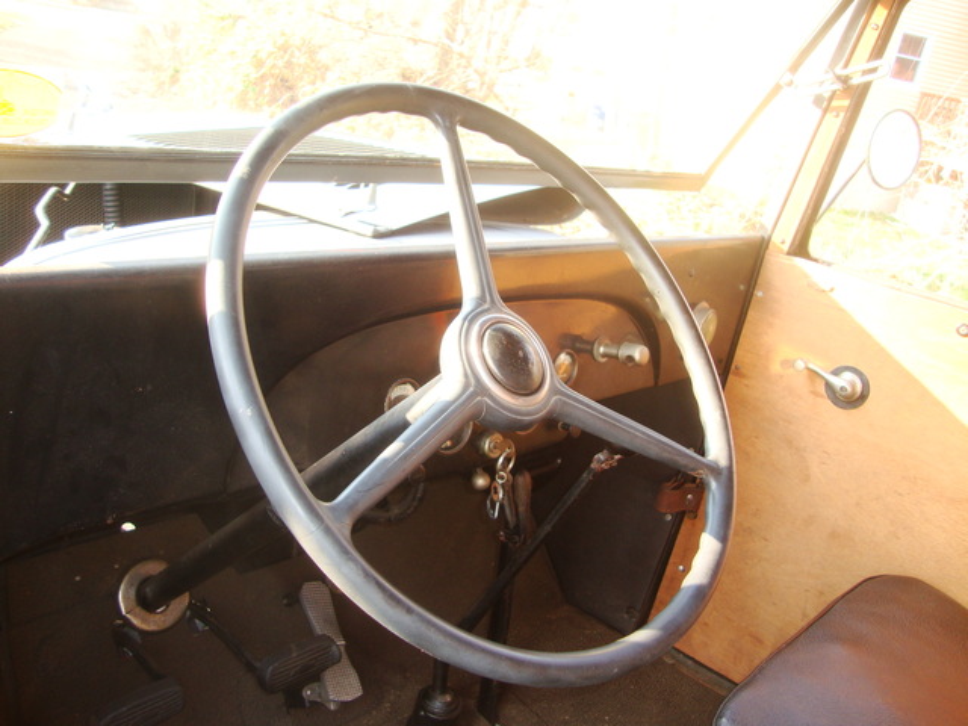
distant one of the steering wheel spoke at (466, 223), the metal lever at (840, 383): The metal lever
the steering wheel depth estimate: 0.790 m
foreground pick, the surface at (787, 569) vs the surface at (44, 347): The surface at (44, 347)
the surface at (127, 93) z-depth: 0.977 m
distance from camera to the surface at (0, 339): 0.781 m
